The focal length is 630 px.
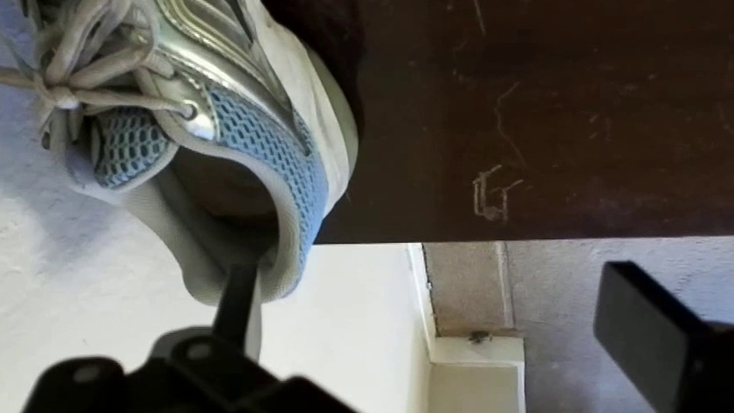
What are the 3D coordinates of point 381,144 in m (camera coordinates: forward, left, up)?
(0.320, -0.007, 0.031)

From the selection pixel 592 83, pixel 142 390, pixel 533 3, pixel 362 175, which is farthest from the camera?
pixel 362 175

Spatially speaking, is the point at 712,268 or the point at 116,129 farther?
the point at 712,268

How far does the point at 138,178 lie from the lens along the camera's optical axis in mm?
196

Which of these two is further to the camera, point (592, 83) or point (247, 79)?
point (592, 83)

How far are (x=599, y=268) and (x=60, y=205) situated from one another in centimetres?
134.2

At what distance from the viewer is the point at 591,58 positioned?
27.8cm

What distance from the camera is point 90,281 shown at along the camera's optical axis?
331mm

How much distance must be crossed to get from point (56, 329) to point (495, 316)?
1.411 metres

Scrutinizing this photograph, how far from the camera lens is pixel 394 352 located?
1192mm

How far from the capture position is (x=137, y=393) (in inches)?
4.23

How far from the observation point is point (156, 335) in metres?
0.397

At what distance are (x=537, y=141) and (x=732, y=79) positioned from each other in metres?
0.081

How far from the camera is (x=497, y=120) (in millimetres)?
303

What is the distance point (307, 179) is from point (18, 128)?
0.144 meters

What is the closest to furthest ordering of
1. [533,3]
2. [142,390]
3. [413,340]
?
[142,390] < [533,3] < [413,340]

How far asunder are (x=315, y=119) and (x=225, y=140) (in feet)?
0.267

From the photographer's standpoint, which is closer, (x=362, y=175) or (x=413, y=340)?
(x=362, y=175)

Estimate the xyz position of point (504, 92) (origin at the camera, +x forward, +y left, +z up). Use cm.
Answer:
(29.3, -6.2, 5.2)

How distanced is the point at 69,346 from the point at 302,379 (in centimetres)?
26.5

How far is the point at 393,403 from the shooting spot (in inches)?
46.91

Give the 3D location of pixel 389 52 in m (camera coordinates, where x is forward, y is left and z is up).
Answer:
(0.287, -0.010, 0.069)

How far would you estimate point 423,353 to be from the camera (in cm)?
155.5
